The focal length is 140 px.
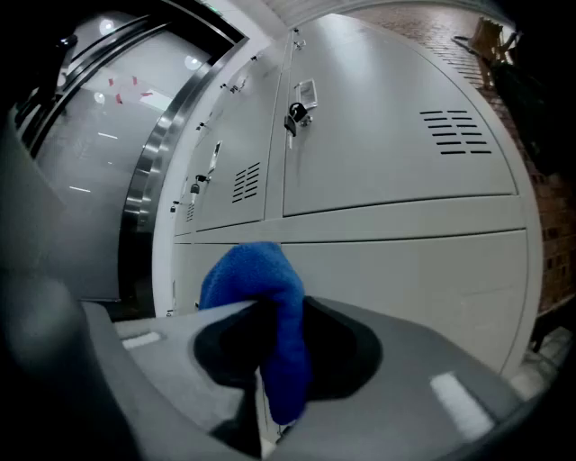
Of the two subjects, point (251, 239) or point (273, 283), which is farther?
point (251, 239)

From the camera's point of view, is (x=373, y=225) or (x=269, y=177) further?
(x=269, y=177)

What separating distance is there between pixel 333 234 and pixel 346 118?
141mm

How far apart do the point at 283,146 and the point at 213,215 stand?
0.20 meters

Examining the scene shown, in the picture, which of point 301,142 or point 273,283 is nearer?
point 273,283

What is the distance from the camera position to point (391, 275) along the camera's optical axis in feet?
0.29

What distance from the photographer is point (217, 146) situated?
348mm

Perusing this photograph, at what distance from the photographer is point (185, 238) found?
0.37m

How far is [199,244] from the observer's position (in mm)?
294

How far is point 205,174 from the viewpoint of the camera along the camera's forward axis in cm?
35.3

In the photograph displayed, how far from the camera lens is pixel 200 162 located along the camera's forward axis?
1.397 feet

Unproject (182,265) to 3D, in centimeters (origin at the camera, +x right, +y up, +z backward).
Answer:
(-34.8, -11.6, -36.8)

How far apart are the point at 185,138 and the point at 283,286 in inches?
35.14

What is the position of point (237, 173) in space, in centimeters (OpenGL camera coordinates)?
(-10.0, 10.7, -23.9)

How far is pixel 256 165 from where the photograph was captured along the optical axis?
0.21 m

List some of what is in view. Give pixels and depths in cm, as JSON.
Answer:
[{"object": "pale grey cabinet doors", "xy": [396, 152], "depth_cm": 9.7}]

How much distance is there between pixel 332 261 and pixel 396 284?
57mm

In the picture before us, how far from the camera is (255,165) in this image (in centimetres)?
21.0
